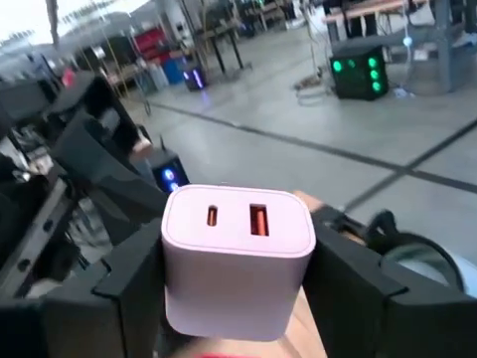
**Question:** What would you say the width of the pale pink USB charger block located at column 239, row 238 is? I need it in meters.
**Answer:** 0.036 m.

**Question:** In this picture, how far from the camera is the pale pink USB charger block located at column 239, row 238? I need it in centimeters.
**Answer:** 8.3 cm.

